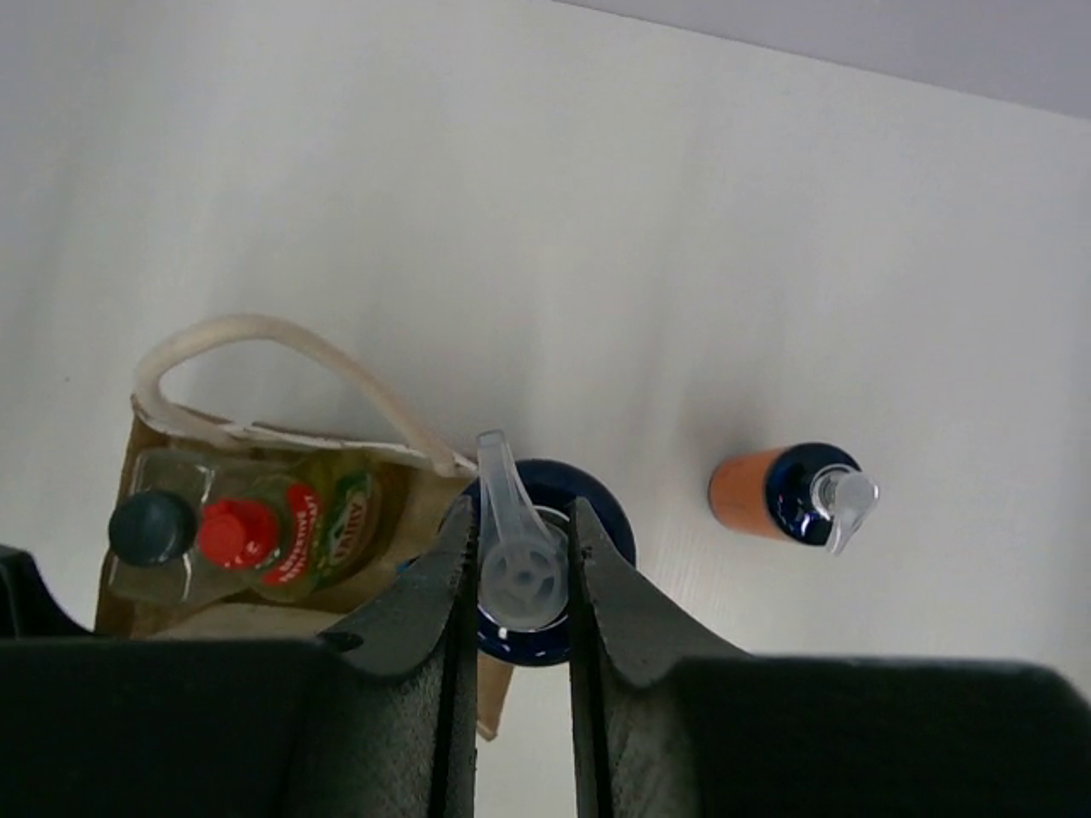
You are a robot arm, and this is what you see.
1. In this picture, how far from the camera is the red cap near <241, 532>? Answer in centimeters.
28.0cm
2. 8cm: is the red cap near <241, 532> wider than that?
no
